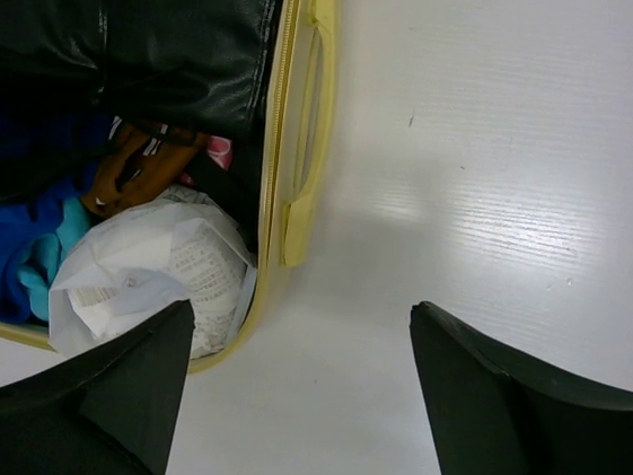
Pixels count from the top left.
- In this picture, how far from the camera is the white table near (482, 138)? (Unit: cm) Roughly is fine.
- That's 36 centimeters.
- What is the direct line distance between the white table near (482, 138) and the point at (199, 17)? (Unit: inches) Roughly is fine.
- About 9 inches apart.
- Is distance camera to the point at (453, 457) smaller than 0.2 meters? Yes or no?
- yes
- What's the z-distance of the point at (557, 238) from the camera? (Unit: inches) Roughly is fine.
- It's about 14 inches away.
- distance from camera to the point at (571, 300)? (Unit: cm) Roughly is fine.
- That's 35 centimeters.
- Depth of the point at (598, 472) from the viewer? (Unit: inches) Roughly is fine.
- 2 inches or so.
